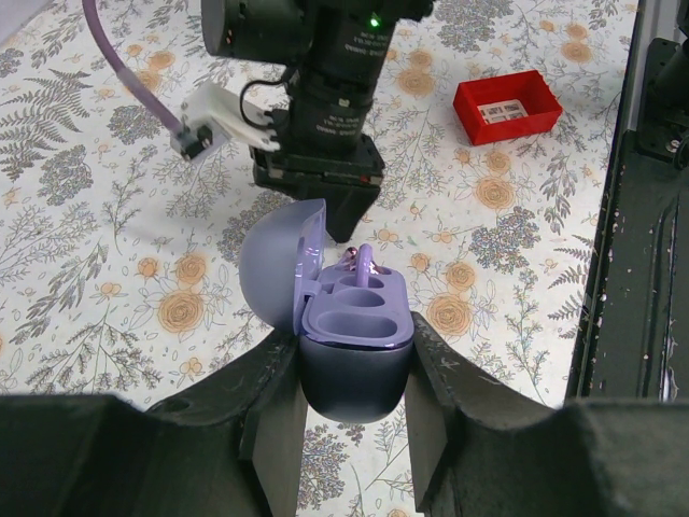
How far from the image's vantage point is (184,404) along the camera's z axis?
0.244 ft

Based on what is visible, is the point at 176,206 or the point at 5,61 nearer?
the point at 176,206

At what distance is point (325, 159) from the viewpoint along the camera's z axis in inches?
13.45

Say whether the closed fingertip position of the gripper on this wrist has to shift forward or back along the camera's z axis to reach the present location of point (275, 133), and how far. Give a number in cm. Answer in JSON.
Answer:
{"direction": "forward", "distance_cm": 19.3}

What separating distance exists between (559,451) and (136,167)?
0.512 meters

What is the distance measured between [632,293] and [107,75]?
608mm

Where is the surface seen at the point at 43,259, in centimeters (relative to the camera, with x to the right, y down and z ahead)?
(-27.6, 0.1, 43.3)

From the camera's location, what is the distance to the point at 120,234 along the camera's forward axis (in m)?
0.446

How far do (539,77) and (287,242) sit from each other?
1.661ft

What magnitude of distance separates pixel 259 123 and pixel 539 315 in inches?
11.51

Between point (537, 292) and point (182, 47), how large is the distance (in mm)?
492

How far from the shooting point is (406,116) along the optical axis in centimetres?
52.0

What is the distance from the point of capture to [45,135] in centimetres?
50.0

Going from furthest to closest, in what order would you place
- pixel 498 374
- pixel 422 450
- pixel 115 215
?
pixel 115 215, pixel 498 374, pixel 422 450

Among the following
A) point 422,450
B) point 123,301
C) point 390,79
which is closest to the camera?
point 422,450

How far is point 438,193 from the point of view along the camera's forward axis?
0.474m

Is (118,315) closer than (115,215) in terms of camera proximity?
Yes

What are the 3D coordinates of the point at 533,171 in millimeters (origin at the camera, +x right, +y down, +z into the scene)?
(203, -93, 489)

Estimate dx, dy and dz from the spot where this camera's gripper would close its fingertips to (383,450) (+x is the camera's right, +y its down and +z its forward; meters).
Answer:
(0.027, 0.131, 0.212)

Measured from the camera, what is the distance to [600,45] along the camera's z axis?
58.4 centimetres

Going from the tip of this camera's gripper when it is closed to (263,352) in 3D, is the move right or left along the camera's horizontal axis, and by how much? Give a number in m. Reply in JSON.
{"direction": "left", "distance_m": 0.022}

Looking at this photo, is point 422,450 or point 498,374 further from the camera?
point 498,374

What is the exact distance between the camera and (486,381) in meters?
0.087

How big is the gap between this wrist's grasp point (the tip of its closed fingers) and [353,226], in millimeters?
273

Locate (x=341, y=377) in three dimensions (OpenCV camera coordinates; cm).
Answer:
(-0.1, 2.6, 10.3)

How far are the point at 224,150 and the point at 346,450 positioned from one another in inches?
12.69

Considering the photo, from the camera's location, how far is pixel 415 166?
19.24 inches
